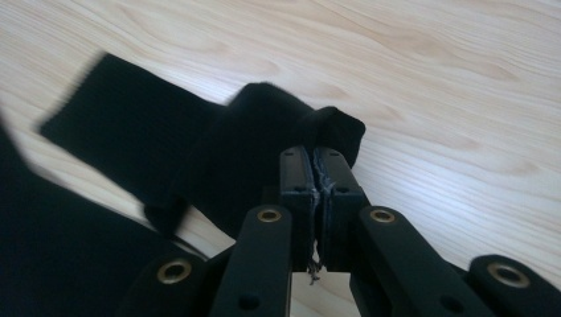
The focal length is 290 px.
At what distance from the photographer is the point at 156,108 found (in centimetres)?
19.4

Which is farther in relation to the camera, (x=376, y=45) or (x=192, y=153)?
(x=376, y=45)

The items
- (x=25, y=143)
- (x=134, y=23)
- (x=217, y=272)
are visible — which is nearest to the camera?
(x=217, y=272)

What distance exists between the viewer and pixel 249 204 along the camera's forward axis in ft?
0.54

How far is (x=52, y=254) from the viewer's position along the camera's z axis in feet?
0.54

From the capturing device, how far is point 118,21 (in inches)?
8.87

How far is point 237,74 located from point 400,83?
0.11 meters

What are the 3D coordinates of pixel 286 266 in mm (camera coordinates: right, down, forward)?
(1, 21, 56)

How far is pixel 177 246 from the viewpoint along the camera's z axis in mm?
163

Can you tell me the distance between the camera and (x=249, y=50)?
20.8cm

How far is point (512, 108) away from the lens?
18.1 centimetres

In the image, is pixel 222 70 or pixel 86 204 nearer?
pixel 86 204

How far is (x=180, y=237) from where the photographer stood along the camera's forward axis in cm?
16.5

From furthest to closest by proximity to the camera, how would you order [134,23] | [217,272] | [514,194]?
[134,23]
[514,194]
[217,272]

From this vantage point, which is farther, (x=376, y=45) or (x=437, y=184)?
(x=376, y=45)

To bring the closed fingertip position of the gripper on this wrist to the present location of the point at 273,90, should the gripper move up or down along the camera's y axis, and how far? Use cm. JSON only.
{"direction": "up", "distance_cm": 5.1}

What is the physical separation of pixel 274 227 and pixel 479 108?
179 millimetres

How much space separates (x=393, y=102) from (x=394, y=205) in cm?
6.8

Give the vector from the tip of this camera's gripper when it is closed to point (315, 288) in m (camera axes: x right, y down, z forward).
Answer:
(0.010, 0.062, 0.039)

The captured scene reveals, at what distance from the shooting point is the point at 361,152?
17.6cm

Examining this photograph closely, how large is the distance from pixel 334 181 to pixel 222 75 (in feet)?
0.48

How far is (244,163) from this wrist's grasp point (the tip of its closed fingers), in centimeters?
6.8

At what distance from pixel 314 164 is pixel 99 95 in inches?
7.07

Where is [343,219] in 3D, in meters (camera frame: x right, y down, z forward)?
(0.017, 0.017, 0.078)

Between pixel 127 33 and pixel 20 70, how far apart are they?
83 mm

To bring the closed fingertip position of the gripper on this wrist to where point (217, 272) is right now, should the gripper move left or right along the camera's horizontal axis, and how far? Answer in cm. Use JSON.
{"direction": "left", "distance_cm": 2.2}

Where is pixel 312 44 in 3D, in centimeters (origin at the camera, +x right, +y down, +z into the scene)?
(2.4, -8.2, 20.7)
